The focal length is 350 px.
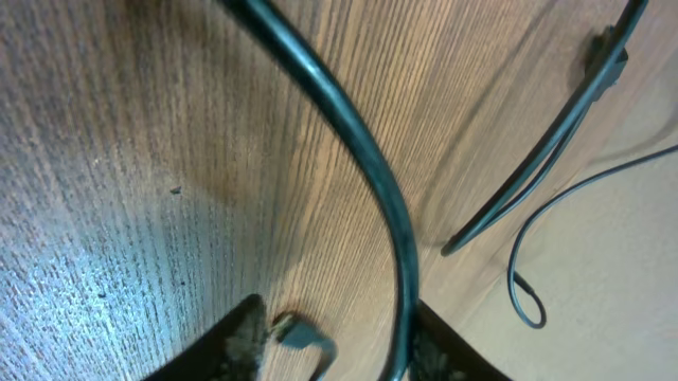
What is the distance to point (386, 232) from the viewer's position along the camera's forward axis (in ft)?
0.583

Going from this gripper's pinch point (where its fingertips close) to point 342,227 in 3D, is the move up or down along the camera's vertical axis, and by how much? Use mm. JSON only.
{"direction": "up", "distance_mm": 18}

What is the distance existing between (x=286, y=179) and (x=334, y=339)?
0.151 metres

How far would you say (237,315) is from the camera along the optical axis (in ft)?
0.253

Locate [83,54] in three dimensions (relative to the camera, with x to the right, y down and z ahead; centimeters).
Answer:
(-4.6, -2.4, 6.1)

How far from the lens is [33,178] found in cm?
6.7

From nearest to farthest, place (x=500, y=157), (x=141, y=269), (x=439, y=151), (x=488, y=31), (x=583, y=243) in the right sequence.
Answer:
(x=141, y=269) < (x=488, y=31) < (x=439, y=151) < (x=500, y=157) < (x=583, y=243)

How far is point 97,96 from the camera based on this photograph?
0.215ft

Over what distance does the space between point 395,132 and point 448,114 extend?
0.105 feet

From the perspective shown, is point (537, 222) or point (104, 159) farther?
point (537, 222)

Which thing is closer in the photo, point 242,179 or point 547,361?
point 242,179

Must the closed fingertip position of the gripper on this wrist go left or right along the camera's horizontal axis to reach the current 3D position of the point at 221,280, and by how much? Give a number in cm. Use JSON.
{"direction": "left", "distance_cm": 4.0}

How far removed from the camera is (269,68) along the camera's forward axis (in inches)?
3.32

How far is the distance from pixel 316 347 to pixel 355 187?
0.125 metres

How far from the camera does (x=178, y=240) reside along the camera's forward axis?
9.8 centimetres

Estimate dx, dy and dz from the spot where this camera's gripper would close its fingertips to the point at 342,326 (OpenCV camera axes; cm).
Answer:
(0.3, 5.3, 12.4)

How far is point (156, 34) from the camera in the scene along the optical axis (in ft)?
0.214

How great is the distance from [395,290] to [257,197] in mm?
162

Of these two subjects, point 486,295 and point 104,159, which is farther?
point 486,295

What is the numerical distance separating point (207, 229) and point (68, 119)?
0.047 meters

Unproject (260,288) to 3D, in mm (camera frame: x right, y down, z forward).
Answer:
(-32, 39, 138)

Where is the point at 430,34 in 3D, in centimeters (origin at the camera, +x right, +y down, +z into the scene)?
(3.0, -5.2, 11.2)

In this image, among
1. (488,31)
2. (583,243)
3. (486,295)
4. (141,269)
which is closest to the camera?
(141,269)

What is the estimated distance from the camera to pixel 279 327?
165 mm

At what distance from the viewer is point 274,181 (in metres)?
0.108

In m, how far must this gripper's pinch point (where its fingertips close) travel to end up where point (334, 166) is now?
0.050

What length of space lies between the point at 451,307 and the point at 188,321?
34.2cm
